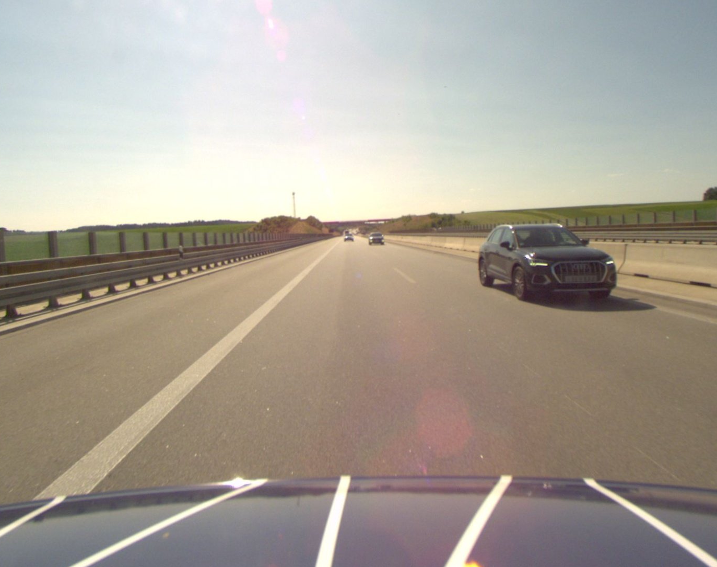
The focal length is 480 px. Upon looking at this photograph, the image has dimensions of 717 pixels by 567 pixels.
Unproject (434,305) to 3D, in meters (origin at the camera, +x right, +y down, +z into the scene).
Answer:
(1.65, 0.45, 10.65)

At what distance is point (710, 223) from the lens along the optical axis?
2946 centimetres

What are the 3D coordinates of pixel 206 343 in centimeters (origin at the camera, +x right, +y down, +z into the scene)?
(-242, 92, 755)

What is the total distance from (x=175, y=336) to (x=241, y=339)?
3.71 feet

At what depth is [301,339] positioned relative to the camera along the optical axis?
7606 mm

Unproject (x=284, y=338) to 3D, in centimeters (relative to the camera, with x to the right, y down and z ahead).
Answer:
(-120, 86, 769)

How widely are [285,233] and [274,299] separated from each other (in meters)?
48.8

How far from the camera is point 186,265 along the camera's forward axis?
18.4 m

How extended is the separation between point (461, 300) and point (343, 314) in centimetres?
300

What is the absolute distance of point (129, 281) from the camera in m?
13.6

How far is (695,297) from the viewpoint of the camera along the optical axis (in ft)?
31.7

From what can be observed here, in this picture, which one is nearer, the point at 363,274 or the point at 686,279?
the point at 686,279

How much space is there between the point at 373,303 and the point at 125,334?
525cm

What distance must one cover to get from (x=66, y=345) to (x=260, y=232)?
35.2 metres

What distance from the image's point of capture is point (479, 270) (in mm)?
13441

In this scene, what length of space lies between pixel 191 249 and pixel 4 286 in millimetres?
14170

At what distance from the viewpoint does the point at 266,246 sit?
38133 millimetres

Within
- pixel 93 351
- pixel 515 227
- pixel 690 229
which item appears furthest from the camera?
pixel 515 227

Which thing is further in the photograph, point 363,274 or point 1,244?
point 363,274

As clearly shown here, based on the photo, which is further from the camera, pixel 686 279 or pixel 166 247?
pixel 166 247

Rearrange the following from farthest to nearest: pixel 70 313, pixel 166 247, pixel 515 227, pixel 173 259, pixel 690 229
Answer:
pixel 515 227
pixel 690 229
pixel 166 247
pixel 173 259
pixel 70 313

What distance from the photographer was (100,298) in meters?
12.7

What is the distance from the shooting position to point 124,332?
335 inches
